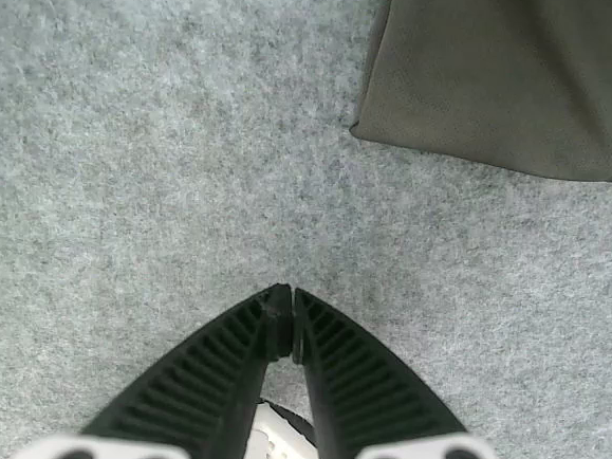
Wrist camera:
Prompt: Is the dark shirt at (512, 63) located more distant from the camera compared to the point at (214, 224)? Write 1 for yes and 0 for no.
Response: 0

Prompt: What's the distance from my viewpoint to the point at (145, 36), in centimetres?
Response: approximately 19.1 centimetres

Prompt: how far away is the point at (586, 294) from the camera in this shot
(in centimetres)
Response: approximately 23.3 centimetres

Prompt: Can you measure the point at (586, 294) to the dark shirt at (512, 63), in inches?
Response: approximately 5.0 inches

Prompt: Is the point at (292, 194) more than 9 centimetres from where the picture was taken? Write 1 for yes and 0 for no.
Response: 1

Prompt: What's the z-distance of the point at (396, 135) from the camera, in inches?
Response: approximately 7.4 inches

